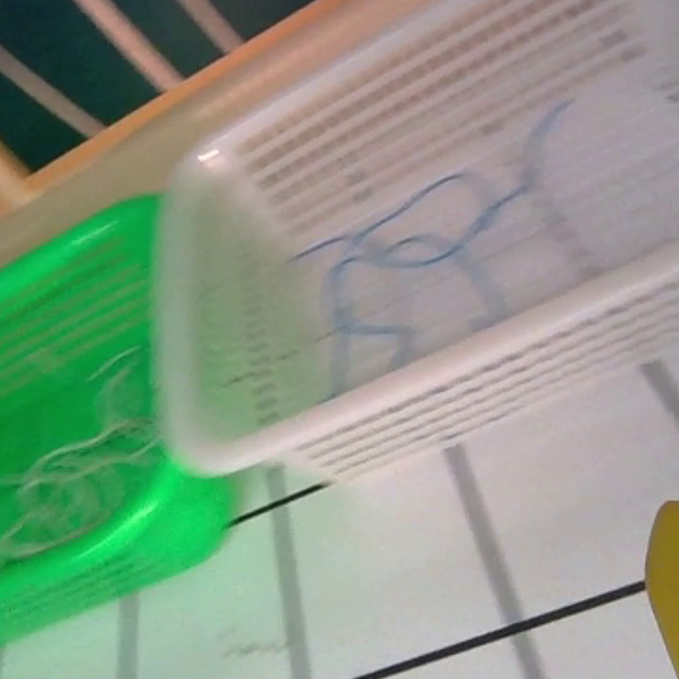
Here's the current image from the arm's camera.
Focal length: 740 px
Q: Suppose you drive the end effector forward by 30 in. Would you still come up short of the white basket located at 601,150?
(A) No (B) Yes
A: A
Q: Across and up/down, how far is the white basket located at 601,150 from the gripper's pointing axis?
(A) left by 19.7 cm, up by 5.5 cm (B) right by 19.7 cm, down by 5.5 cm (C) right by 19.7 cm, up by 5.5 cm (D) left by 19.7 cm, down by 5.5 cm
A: B
